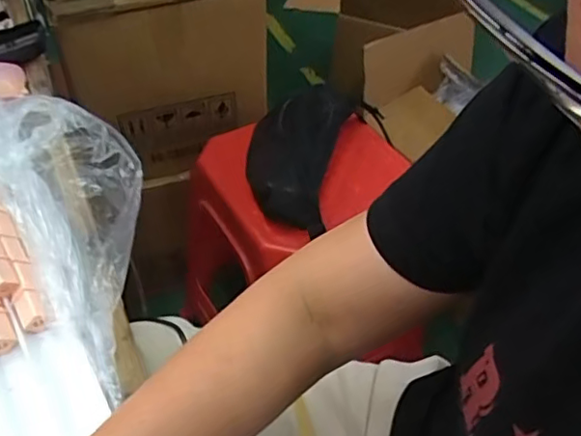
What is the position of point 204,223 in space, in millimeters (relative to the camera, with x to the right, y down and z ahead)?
(-173, 11, 1179)

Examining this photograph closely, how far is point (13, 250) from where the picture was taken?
51.1 cm

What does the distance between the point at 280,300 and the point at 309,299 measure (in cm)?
1.8

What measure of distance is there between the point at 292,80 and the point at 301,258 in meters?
1.73

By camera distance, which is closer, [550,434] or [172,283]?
[550,434]

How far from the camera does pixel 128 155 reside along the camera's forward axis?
1.981 feet

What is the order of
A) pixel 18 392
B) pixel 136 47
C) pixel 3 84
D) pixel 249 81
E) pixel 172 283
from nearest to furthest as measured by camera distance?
pixel 18 392 → pixel 3 84 → pixel 136 47 → pixel 249 81 → pixel 172 283

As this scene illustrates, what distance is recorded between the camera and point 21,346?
0.47 meters

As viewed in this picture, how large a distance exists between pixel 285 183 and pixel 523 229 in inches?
20.90

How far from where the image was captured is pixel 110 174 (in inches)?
23.17

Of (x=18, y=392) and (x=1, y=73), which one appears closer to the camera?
(x=18, y=392)

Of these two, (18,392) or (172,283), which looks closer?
(18,392)

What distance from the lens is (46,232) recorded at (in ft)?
1.65

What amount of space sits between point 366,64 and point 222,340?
0.93 m

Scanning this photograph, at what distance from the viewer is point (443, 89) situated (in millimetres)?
1307

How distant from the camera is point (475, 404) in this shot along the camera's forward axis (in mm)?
299

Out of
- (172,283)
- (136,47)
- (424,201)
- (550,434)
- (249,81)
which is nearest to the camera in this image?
(550,434)

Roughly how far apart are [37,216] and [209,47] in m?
0.55

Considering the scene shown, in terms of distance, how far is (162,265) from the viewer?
3.836ft

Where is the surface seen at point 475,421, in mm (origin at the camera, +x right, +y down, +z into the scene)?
(93, 103, 298)

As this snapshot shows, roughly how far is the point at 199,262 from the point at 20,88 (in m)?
0.60

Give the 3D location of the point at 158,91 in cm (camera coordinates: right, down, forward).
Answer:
(-22.6, -21.8, 101.3)

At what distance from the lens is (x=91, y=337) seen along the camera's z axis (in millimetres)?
454
